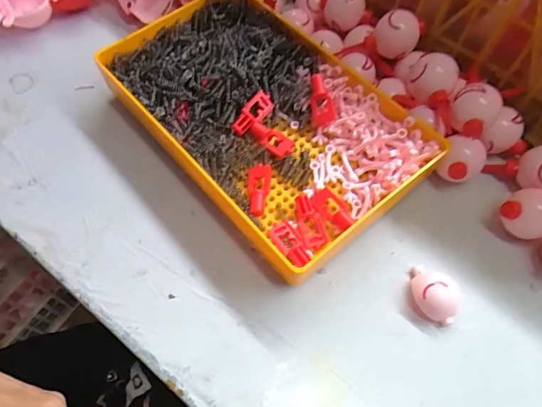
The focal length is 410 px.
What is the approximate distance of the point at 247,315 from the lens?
0.271 m

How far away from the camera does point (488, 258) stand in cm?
30.1

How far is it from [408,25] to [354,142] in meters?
0.103

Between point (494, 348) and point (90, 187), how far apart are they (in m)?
0.311

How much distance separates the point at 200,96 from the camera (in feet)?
1.065

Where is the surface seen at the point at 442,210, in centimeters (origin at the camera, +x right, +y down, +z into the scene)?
(12.8, 0.6, 31.6)

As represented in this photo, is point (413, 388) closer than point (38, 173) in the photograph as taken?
Yes

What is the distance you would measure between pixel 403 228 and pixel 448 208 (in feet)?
0.136

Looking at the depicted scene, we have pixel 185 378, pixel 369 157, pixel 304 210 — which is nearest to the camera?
pixel 185 378

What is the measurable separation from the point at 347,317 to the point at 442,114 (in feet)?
0.536

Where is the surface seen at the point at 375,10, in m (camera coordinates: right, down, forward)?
(0.091, -0.168, 0.378)

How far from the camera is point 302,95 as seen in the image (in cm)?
33.3

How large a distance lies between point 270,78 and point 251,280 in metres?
0.160

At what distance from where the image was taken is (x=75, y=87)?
37.4cm

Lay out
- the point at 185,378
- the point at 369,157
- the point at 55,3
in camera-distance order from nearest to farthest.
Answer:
the point at 185,378, the point at 369,157, the point at 55,3

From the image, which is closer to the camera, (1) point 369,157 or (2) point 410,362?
(2) point 410,362

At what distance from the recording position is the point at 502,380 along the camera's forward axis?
257mm

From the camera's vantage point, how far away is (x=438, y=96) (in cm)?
31.1

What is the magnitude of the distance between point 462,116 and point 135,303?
266 mm

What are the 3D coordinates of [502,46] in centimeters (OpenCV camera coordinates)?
(18.0, -12.1, 34.1)

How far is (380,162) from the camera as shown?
0.308m

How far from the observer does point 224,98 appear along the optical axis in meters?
0.327

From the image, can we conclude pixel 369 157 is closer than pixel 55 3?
Yes
